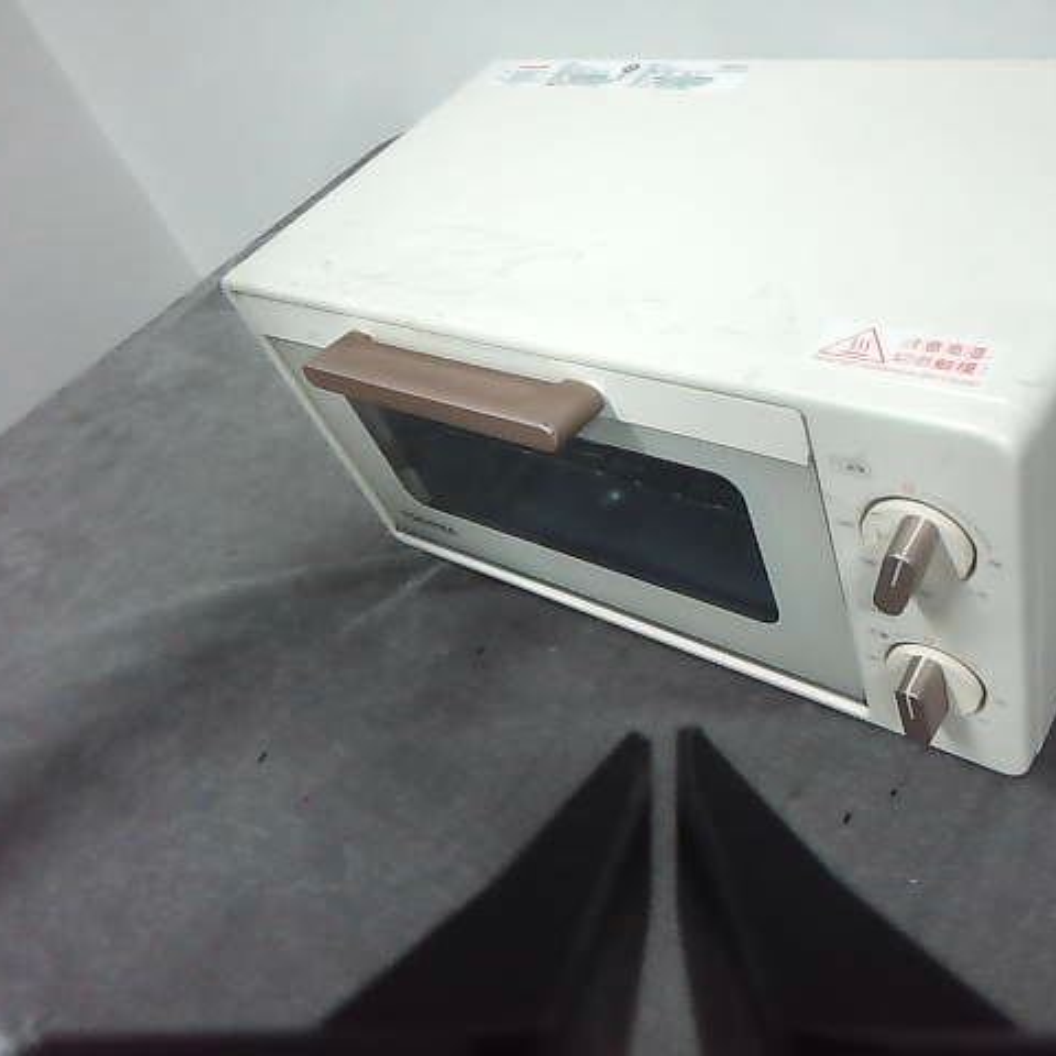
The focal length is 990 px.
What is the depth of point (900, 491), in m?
0.294
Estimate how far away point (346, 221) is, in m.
0.445
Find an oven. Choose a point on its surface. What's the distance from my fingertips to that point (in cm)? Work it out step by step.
Where the fingertips would meet: pixel (668, 763), depth ≈ 12.3 cm
Oven: pixel (819, 199), depth ≈ 35.8 cm
Ahead = object depth − fingertip depth = 35.8 − 12.3 = 23.5 cm
Right of the fingertips ≈ 5.6 cm
Down from the fingertips ≈ -14.7 cm
Distance = √(ahead² + right² + down²) = √(23.5² + 5.6² + (-14.7)²) = 28.3 cm
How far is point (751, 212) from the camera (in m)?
0.364
